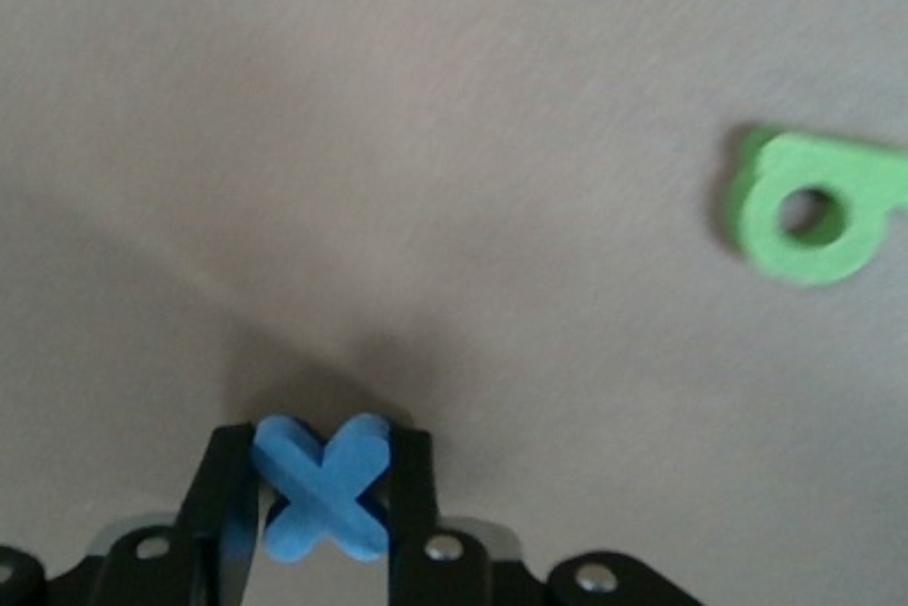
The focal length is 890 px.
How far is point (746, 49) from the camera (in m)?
0.145
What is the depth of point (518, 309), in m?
0.153
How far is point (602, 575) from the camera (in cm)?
10.9
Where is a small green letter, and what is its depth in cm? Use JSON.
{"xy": [858, 181], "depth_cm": 14.2}
